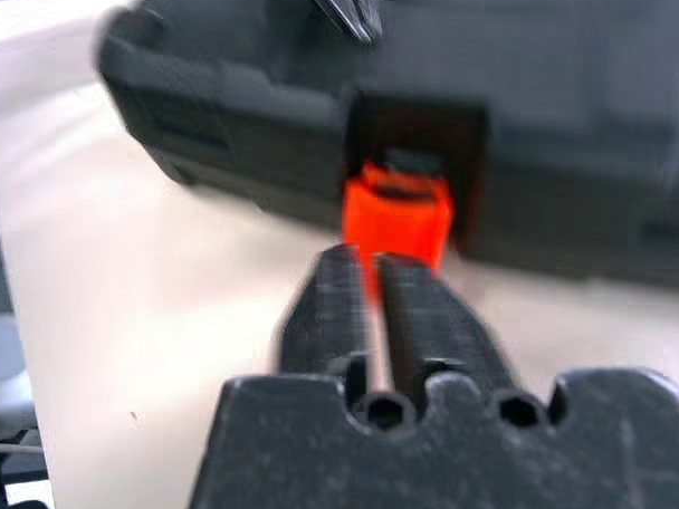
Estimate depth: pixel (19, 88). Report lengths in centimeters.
24.5 centimeters

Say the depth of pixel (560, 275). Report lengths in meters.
0.140 meters

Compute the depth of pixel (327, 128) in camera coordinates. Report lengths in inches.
4.8 inches

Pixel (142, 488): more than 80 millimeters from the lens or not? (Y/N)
Y

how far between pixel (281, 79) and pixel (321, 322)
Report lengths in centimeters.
8.6 centimeters

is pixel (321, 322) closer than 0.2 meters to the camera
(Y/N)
Y

